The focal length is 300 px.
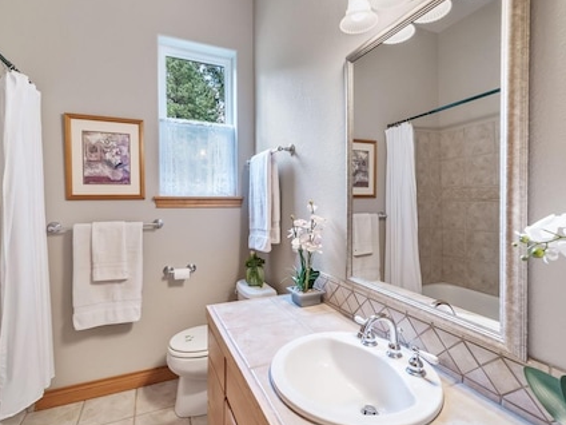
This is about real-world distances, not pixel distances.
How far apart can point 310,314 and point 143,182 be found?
1418mm

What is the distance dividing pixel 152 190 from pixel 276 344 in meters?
1.47

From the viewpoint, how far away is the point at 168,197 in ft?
6.85

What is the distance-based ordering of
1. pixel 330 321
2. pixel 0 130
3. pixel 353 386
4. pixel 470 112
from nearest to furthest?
pixel 470 112, pixel 353 386, pixel 330 321, pixel 0 130

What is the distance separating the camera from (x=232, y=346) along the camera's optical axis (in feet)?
3.37

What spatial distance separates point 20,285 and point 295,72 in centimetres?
179

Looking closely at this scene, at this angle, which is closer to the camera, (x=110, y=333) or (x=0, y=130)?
(x=0, y=130)

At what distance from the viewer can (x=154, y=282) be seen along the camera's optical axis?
2107 mm

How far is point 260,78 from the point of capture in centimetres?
214

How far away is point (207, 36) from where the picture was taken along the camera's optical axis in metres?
2.15

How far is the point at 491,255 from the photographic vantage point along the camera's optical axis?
755mm

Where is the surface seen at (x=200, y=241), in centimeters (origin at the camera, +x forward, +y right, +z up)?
(221, -58, -20)

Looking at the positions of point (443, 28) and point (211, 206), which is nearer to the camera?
point (443, 28)

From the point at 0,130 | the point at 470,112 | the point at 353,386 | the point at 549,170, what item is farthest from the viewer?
the point at 0,130

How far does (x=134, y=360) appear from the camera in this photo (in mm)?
2085

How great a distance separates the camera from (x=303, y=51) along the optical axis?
1.57m

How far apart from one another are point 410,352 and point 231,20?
240 centimetres

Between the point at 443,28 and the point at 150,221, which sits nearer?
the point at 443,28

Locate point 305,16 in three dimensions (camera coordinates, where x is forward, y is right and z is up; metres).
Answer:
(1.54, 0.12, 1.05)

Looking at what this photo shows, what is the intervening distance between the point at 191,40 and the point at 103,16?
1.78 feet

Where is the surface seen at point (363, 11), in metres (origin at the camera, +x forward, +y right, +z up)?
(1.01, 0.29, 0.71)

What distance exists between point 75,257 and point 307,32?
184cm

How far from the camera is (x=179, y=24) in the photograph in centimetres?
207
